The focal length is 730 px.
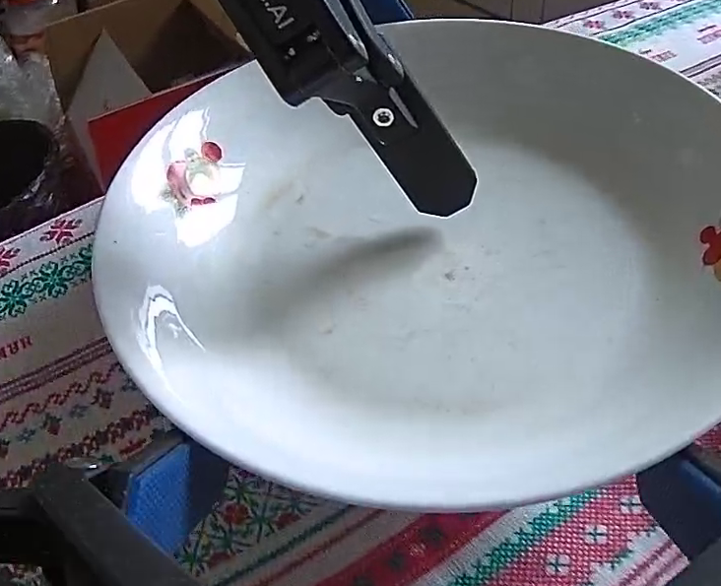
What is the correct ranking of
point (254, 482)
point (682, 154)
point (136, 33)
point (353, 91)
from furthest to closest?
point (136, 33), point (254, 482), point (682, 154), point (353, 91)

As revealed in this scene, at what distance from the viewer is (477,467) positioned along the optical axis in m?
0.13

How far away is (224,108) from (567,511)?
145 mm

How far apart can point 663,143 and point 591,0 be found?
46.46 inches

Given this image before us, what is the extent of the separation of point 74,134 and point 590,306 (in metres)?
0.97

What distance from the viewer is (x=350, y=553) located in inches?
7.33

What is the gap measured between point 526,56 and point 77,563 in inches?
7.31

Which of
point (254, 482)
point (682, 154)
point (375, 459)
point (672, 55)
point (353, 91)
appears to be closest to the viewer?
point (375, 459)

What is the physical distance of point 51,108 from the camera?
101.9 cm

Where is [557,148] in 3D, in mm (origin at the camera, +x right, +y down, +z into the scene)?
(56, -41, 200)

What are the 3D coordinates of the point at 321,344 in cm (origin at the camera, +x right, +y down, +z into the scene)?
(-0.9, 1.2, 16.9)

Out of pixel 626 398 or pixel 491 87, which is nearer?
pixel 626 398

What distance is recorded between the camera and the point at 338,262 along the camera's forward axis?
0.603 feet

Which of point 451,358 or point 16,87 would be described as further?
point 16,87

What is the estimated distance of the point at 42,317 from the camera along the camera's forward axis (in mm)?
249

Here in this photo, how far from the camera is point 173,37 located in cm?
103.4

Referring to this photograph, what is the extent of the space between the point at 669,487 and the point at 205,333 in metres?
0.10

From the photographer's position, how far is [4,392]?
8.81 inches

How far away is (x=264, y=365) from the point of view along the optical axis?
163 millimetres

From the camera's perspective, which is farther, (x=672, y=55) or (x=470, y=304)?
(x=672, y=55)

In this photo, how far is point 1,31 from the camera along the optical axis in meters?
1.26

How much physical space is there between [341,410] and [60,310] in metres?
0.14

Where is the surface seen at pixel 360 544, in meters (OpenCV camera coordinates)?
(-0.001, 0.067, 0.188)
